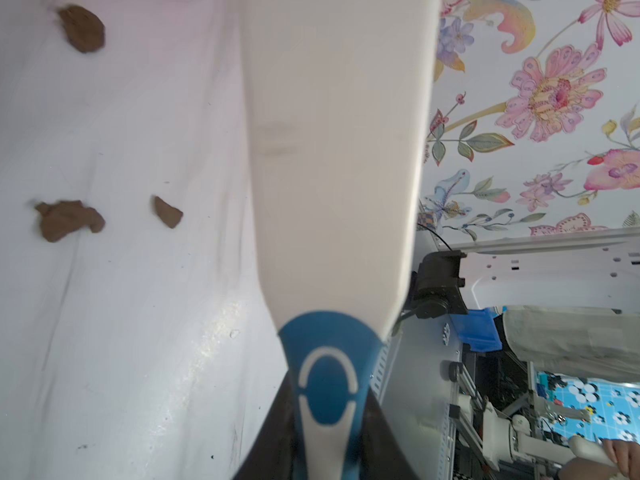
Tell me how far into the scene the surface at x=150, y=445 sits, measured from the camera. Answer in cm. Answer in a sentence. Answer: The distance from the camera to the surface at x=150, y=445 is 20.9 cm.
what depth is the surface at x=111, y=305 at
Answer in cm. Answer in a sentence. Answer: The surface at x=111, y=305 appears at a camera distance of 19.9 cm.
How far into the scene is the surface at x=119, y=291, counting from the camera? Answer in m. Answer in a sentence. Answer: The range from the camera to the surface at x=119, y=291 is 0.203 m.
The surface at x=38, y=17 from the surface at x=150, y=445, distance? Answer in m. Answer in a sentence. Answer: The straight-line distance between the surface at x=38, y=17 and the surface at x=150, y=445 is 0.294 m.
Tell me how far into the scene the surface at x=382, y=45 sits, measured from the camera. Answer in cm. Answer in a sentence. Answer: The distance from the camera to the surface at x=382, y=45 is 4.4 cm.
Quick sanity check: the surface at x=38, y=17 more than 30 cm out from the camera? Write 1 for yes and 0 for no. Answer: 0
